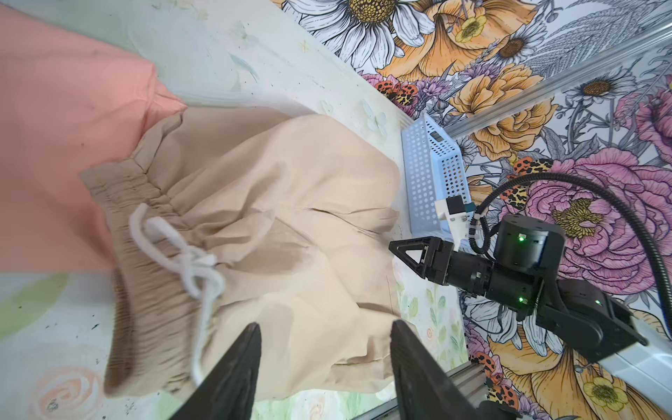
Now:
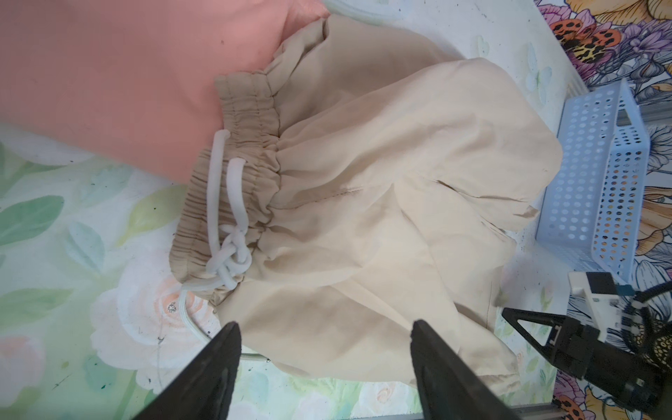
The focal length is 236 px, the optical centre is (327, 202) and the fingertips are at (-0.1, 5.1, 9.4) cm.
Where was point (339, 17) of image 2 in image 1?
[195, 108]
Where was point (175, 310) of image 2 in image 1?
[56, 408]
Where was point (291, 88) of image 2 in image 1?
[160, 164]
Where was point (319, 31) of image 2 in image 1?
[178, 120]
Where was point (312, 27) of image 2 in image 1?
[170, 119]
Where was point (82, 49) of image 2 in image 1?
out of view
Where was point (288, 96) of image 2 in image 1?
[159, 170]
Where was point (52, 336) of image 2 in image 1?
out of view
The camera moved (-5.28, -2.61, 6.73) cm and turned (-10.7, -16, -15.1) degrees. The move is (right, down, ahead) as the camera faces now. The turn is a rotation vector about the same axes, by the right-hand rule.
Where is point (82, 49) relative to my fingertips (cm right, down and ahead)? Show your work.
Same point in image 1: out of view, so can't triangulate
Estimated depth ≈ 14.4 cm
Right of the camera ≈ -15.0 cm
Down from the camera ≈ -8.7 cm
Offset = (right, down, depth) - fingertips = (-15.0, -8.7, 14.4) - (-0.1, 5.1, 9.4) = (-14.9, -13.8, 5.0) cm
Would the fingertips close on that exact spot? no
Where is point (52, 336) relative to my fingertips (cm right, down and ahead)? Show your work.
Same point in image 1: out of view, so can't triangulate
Estimated depth ≈ 16.3 cm
Right of the camera ≈ -19.0 cm
Down from the camera ≈ 8.7 cm
Offset = (right, down, depth) - fingertips = (-19.0, 8.7, 16.3) - (-0.1, 5.1, 9.4) = (-18.9, 3.6, 6.9) cm
Would the fingertips close on that exact spot? no
